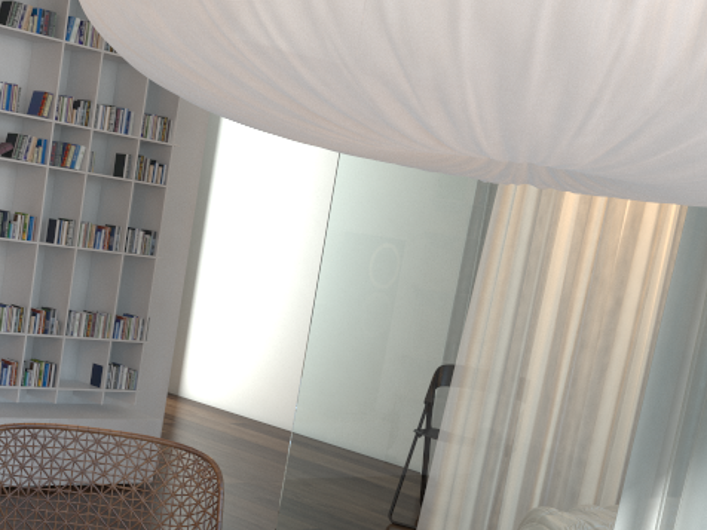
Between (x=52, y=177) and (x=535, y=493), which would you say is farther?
(x=52, y=177)

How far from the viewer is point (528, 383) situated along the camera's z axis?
351 centimetres

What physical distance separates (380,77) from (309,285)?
6965 mm

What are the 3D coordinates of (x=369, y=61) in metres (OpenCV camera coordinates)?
(0.02, -0.24, 1.62)

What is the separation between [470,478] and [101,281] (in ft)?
9.58

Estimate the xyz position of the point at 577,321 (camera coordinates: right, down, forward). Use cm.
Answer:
(56, 15, 343)

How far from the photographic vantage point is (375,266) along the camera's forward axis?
3.89 metres

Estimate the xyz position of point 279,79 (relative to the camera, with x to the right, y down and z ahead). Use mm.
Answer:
(-98, -238, 1761)

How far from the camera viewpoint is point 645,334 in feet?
10.8

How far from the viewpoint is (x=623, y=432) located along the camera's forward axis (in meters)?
3.31

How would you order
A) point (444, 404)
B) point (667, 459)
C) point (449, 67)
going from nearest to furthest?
point (449, 67) < point (667, 459) < point (444, 404)

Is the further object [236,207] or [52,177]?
[236,207]

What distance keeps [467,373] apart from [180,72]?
1.89 meters

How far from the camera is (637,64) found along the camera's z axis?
59.8 inches

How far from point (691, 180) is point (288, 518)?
242 cm

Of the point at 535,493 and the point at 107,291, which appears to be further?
the point at 107,291

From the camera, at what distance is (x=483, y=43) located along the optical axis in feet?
5.04

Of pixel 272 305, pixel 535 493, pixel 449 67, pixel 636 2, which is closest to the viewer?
pixel 636 2

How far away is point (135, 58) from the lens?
6.63 ft

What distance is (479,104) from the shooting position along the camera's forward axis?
166cm

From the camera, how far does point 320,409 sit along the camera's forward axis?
3.98 meters

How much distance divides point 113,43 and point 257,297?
6.89 metres

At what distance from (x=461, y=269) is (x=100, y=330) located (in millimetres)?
2695
